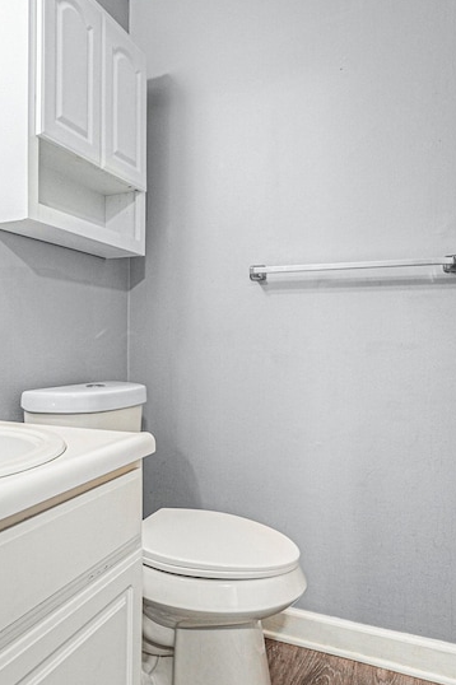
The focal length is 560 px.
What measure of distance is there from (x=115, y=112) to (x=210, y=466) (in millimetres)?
1182

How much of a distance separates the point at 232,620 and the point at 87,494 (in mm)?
591

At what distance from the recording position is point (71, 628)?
2.71ft

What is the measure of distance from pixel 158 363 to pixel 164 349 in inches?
2.2

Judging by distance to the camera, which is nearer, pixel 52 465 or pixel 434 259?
pixel 52 465

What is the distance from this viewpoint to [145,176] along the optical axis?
6.30ft

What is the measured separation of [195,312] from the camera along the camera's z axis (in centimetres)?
198

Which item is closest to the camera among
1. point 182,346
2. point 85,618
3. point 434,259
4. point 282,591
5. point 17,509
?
point 17,509

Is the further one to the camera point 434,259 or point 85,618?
point 434,259

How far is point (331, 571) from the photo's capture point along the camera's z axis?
5.84 ft

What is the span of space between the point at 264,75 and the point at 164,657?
5.90ft

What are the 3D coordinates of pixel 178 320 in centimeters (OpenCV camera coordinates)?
(-18, -8, 201)

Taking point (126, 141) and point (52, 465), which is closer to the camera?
point (52, 465)

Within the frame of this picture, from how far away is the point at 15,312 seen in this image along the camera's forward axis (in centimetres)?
150

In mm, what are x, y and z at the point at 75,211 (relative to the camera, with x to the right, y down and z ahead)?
(-484, -408, 1746)

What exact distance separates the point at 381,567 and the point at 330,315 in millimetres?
793

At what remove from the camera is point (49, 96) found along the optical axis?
1390mm

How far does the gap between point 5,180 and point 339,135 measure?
3.38 feet

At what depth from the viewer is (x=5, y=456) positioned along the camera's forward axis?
101cm

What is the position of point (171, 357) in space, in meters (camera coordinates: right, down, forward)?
(-0.21, 0.06, 2.01)

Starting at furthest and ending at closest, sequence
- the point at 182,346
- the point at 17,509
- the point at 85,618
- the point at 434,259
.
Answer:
the point at 182,346 → the point at 434,259 → the point at 85,618 → the point at 17,509

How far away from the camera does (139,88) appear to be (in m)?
1.83

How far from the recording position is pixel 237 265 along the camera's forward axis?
1.93 m
